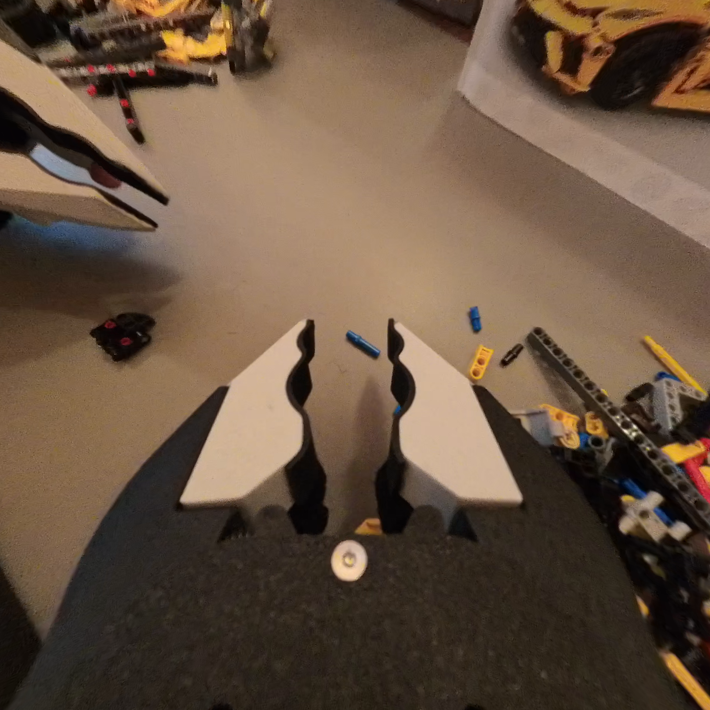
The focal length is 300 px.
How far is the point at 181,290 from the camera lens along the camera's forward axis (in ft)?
0.653

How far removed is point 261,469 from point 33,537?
0.179 meters

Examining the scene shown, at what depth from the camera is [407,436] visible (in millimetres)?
76

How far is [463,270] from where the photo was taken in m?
0.207

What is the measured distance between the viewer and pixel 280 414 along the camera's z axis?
0.272 feet

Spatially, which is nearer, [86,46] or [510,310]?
[510,310]

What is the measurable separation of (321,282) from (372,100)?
186mm

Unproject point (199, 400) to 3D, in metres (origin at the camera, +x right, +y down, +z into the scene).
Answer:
(-0.092, 0.027, 0.176)

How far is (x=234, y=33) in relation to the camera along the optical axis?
0.246m

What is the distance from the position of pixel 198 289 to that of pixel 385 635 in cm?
20.9

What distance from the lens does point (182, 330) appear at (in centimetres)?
19.0

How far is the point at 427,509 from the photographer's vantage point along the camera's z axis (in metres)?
0.060

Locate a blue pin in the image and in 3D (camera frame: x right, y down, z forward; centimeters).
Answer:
(363, 344), at (0.5, -0.6, 18.4)

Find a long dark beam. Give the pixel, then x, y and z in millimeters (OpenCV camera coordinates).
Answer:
[599, 403], at (131, 26, 159)

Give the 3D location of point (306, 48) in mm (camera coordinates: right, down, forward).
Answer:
(-46, -289, 281)

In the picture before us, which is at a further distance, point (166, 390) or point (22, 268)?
point (22, 268)

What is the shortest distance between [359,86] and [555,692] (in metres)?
0.362

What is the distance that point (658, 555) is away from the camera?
127mm

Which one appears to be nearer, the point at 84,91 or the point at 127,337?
the point at 127,337
